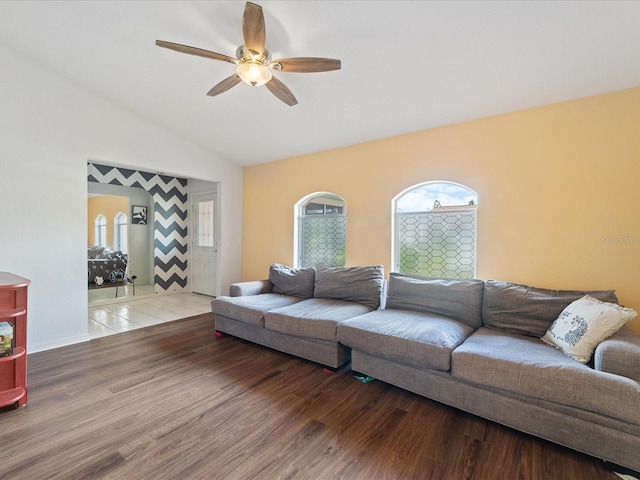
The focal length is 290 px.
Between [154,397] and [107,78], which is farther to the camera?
[107,78]

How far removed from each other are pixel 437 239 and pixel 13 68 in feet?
15.9

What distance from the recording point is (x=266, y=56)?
214 cm

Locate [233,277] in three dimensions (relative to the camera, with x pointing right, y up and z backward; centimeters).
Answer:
(-157, -68, -527)

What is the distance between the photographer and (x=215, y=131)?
13.6ft

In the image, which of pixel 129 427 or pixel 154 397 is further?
pixel 154 397

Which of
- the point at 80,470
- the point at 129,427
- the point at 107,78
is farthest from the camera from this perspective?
the point at 107,78

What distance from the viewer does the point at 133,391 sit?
7.52ft

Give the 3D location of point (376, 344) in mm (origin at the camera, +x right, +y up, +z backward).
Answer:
(450, -832, -2318)

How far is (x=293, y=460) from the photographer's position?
5.29ft

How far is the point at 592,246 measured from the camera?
2.55m

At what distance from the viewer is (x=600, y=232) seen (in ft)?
8.25

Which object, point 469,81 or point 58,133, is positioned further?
point 58,133

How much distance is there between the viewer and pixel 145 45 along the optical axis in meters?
2.68

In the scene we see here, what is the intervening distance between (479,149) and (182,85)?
10.7 feet

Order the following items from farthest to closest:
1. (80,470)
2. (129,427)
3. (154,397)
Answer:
(154,397), (129,427), (80,470)

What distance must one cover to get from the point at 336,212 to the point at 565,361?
3001mm

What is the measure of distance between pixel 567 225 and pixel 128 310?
583 centimetres

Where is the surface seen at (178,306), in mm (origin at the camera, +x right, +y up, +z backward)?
(-2417, -1136, -4973)

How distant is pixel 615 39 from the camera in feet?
6.56

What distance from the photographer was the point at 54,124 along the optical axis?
10.5 ft

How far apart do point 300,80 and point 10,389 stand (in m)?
3.42

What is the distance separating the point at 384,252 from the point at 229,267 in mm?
2886
